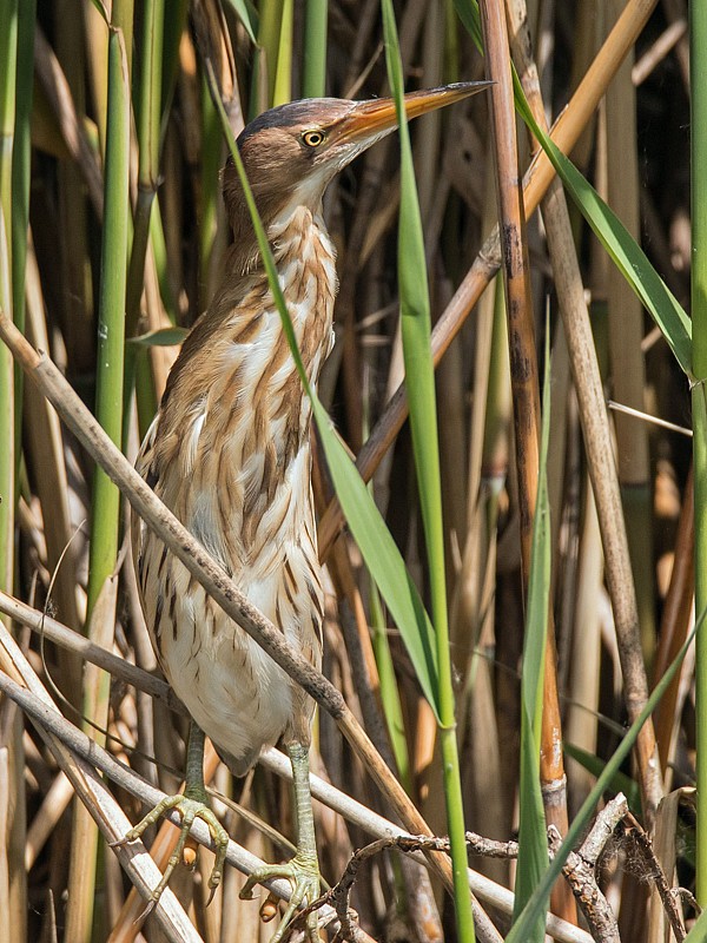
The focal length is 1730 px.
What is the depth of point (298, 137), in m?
0.704
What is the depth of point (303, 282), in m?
0.734
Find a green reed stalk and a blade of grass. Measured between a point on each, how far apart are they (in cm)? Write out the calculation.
Green reed stalk: pixel (112, 321), depth ≈ 69.8 cm
Blade of grass: pixel (533, 692), depth ≈ 53.4 cm
Offset across the image ≈ 20.0 cm
Depth offset = 69.8 - 53.4 = 16.4 cm
Distance = sqrt(offset across the image^2 + depth offset^2) = sqrt(20.0^2 + 16.4^2) = 25.9 cm
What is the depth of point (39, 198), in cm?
87.5
